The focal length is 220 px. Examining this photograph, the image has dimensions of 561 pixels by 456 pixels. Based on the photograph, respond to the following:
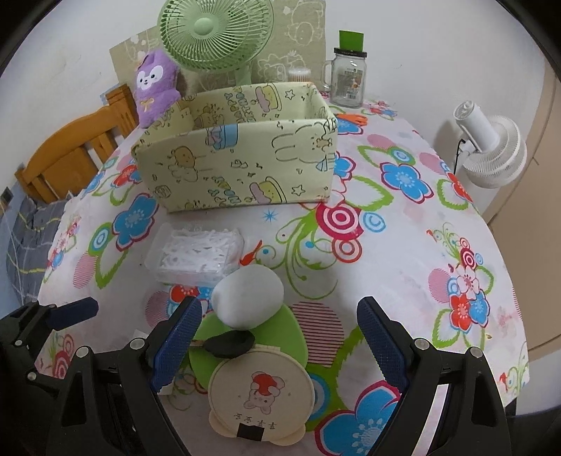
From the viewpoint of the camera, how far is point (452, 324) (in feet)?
0.469

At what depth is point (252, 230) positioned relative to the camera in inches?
8.63

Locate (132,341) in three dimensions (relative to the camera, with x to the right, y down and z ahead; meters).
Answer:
(-0.061, 0.042, 0.067)

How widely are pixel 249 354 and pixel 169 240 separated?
0.462 feet

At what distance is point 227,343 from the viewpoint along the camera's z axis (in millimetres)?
137

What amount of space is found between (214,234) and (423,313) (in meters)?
0.208

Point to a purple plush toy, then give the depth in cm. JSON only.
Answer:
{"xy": [156, 86], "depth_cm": 36.0}

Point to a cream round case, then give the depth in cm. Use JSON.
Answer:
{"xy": [260, 392], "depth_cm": 11.9}

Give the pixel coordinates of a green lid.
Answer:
(351,41)

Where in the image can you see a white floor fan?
(491,147)

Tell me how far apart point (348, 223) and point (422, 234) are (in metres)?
0.090

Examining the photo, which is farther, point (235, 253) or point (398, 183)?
point (398, 183)

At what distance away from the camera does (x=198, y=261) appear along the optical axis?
176 millimetres

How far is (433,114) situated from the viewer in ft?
1.650

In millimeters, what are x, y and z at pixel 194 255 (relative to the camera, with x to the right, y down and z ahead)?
(-76, 14, 182)

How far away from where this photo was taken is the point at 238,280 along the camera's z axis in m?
0.161

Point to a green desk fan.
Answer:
(215,33)

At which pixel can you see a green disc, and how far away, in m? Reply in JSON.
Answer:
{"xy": [280, 338], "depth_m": 0.150}

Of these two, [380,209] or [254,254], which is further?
[380,209]

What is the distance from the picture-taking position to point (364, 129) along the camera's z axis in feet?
1.104

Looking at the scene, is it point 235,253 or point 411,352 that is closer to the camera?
point 411,352

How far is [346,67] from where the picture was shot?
325 millimetres

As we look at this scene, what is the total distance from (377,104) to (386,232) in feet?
1.414
